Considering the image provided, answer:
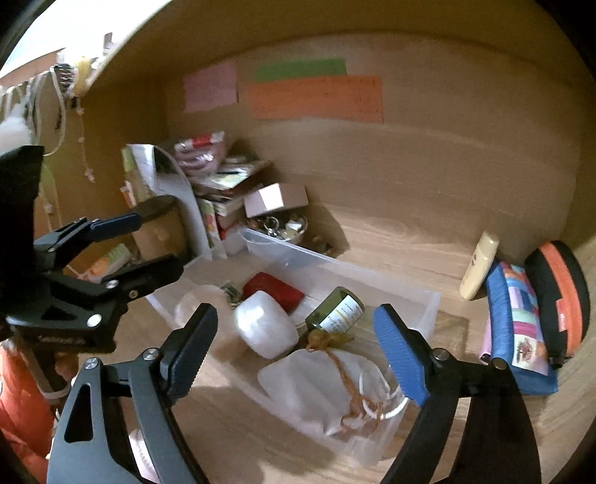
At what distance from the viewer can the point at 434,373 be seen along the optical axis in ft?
0.201

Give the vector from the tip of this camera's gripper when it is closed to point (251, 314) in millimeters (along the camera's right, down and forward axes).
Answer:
(-39, 23, 69)

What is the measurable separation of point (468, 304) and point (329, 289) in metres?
0.211

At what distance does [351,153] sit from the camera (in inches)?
11.71

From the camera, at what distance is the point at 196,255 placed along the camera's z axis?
39.3 centimetres

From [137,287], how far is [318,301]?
226mm

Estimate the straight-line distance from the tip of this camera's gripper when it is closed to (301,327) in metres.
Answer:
0.113

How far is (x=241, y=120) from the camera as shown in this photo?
34.8cm

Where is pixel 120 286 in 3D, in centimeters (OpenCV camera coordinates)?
(-9.4, 2.1, 9.7)

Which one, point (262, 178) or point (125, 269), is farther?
point (262, 178)

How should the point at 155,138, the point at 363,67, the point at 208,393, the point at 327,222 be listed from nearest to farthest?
the point at 208,393 < the point at 363,67 < the point at 327,222 < the point at 155,138

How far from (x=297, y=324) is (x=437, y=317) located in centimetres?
18.4

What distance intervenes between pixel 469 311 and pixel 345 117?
12.62 inches

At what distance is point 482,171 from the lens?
21.0 cm

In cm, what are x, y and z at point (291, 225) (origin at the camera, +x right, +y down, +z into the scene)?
(-0.5, -3.2, 33.9)

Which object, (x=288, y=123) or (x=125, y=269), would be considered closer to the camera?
(x=125, y=269)

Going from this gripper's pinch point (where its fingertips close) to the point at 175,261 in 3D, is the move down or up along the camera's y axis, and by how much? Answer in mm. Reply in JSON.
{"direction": "up", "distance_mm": 28}

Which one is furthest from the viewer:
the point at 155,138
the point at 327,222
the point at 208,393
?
the point at 155,138

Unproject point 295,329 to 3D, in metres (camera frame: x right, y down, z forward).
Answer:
(0.001, 0.078, 0.209)

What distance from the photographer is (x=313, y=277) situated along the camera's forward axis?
284 mm

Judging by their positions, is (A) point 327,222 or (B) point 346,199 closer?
(B) point 346,199

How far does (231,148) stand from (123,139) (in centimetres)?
25.1

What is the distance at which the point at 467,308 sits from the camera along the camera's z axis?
250 mm

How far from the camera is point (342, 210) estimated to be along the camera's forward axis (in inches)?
13.81

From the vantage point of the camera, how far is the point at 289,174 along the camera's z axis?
36.3 centimetres

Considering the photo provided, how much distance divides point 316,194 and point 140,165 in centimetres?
29.7

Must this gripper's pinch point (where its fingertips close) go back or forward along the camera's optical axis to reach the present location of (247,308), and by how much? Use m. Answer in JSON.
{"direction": "forward", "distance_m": 0.076}
